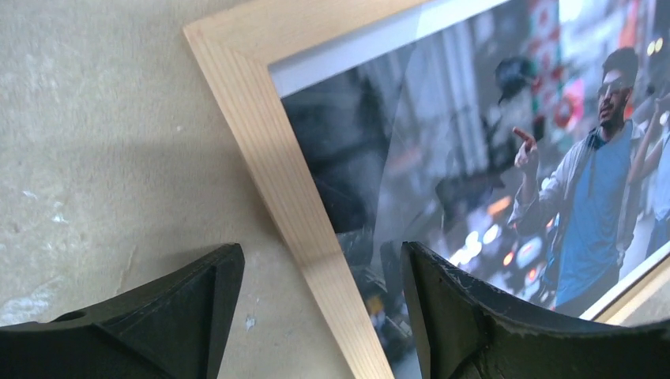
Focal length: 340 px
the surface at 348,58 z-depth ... 0.135 meters
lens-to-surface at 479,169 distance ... 0.189 meters
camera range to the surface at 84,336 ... 0.058 meters
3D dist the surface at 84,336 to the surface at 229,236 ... 0.091 meters
